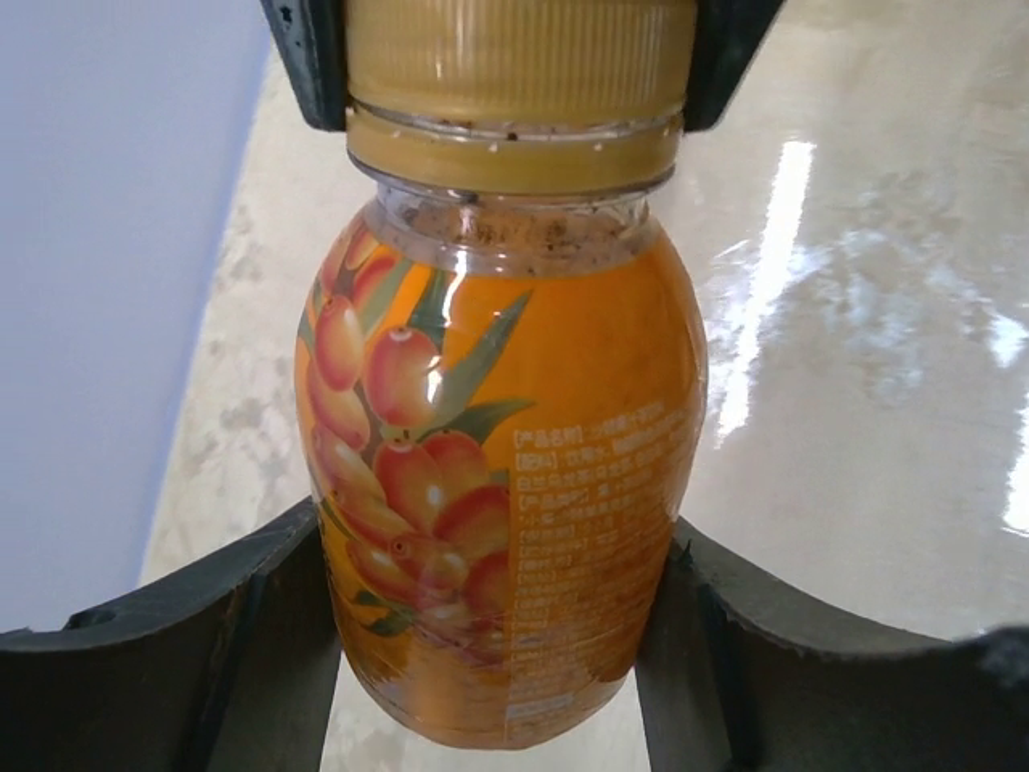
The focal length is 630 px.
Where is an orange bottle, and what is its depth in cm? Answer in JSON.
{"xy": [502, 361], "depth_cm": 7.1}
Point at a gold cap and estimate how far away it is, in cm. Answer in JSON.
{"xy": [537, 97], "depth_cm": 6.2}
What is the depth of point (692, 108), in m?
0.076
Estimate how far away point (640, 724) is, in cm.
35.0
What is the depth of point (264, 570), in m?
0.092
